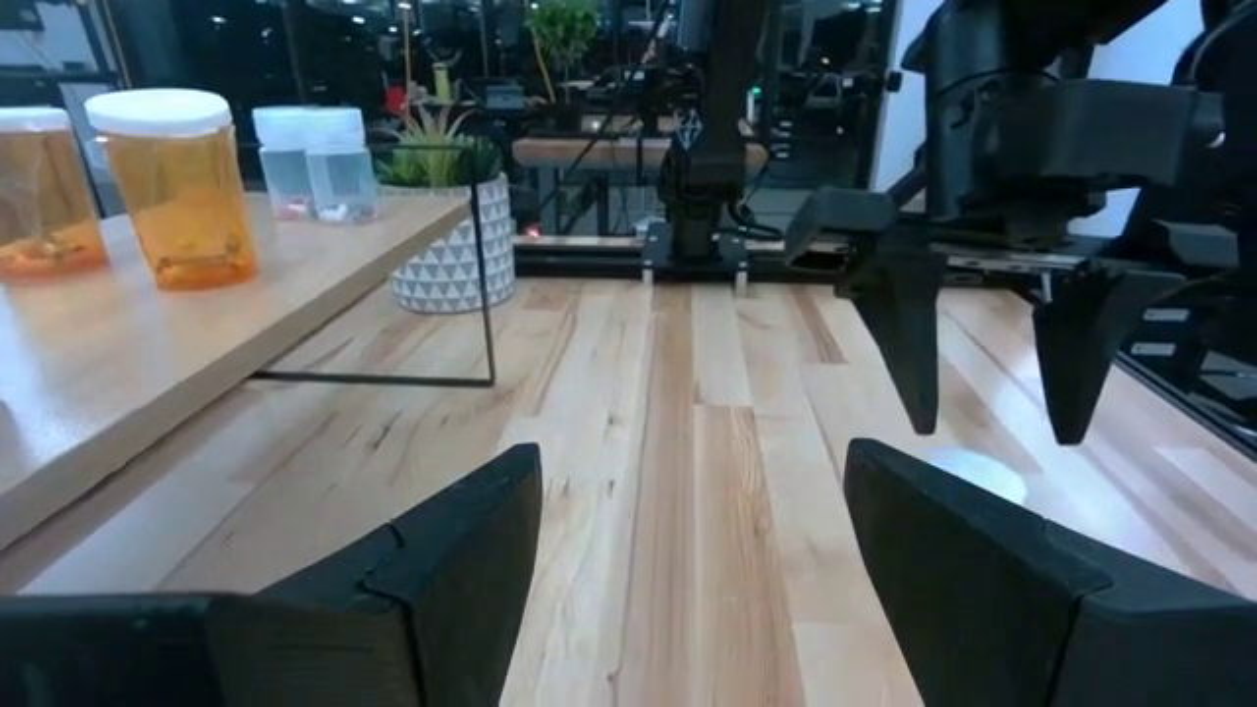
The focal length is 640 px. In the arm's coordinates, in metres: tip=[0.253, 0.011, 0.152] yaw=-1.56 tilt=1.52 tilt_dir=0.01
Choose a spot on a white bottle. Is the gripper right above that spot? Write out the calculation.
White bottle: pixel (338, 156)
Going straight down, the gripper lands: below the picture
Gap right in the picture ≈ -0.176 m
Gap up in the picture ≈ 0.276 m
Picture right, in the arm's axes = (cos(yaw), sin(yaw)) = (cos(-1.56), sin(-1.56)) = (0.011, -1.000)
Picture up, in the arm's axes = (-sin(yaw), cos(yaw)) = (1.000, 0.011)
Move = gap right · picture right + gap up · picture up = -0.176 · (0.011, -1.000) + 0.276 · (1.000, 0.011) = (0.274, 0.179) m
Target = tip + move = (0.253, 0.011) + (0.274, 0.179) = (0.527, 0.190) m
Distance to move = √(0.274² + 0.179²) = 0.327 m
Lined up (within 0.02 m)? 0.327 ≥ 0.02, so no
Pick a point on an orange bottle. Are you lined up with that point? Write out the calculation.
Orange bottle: pixel (163, 126)
Going straight down, the gripper lands: below the picture
Gap right in the picture ≈ -0.186 m
Gap up in the picture ≈ 0.156 m
Picture right, in the arm's axes = (cos(yaw), sin(yaw)) = (cos(-1.56), sin(-1.56)) = (0.011, -1.000)
Picture up, in the arm's axes = (-sin(yaw), cos(yaw)) = (1.000, 0.011)
Move = gap right · picture right + gap up · picture up = -0.186 · (0.011, -1.000) + 0.156 · (1.000, 0.011) = (0.154, 0.188) m
Target = tip + move = (0.253, 0.011) + (0.154, 0.188) = (0.407, 0.199) m
Distance to move = √(0.154² + 0.188²) = 0.243 m
Lined up (within 0.02 m)? 0.243 ≥ 0.02, so no
